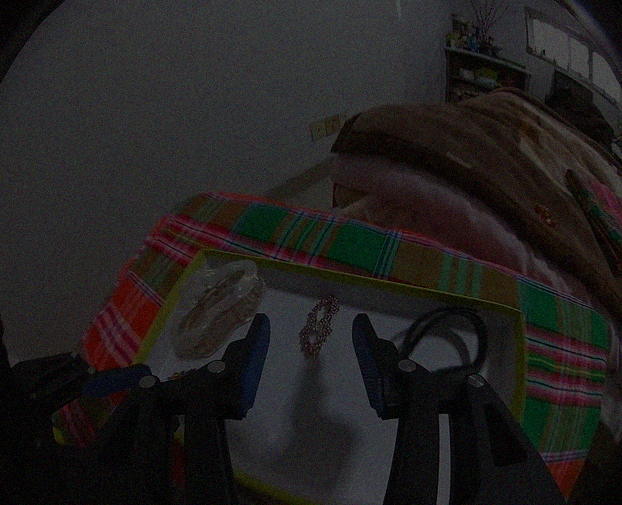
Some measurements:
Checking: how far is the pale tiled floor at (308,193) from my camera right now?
113.3 cm

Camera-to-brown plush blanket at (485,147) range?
27.9 cm

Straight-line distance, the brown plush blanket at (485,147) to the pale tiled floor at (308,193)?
91.4 cm

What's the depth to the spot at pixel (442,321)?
15.9 cm

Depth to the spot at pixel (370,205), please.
36.8 cm

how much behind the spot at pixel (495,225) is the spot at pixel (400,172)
6.7 cm

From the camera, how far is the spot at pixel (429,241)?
20.4 cm

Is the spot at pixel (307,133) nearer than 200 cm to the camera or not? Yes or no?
Yes

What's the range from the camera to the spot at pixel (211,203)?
31.1 cm

